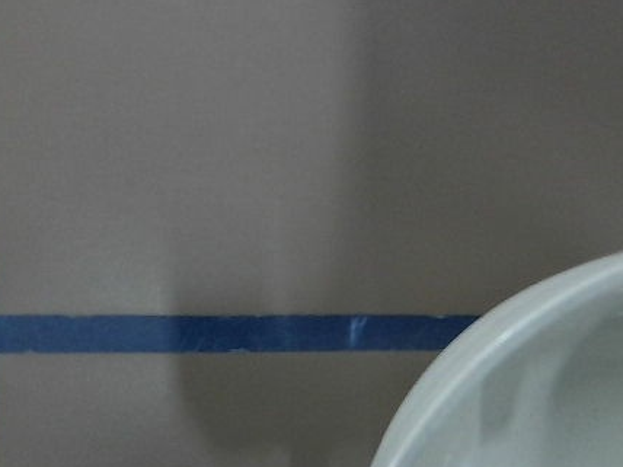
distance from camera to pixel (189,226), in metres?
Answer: The camera is 0.175 m from pixel (189,226).
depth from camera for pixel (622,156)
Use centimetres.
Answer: 17.9 cm, roughly.
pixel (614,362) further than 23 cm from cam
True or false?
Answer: False
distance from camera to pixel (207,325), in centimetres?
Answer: That's 17.7 cm.
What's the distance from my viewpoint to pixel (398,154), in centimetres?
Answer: Approximately 17.6 cm.
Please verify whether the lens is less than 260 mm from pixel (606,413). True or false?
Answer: True
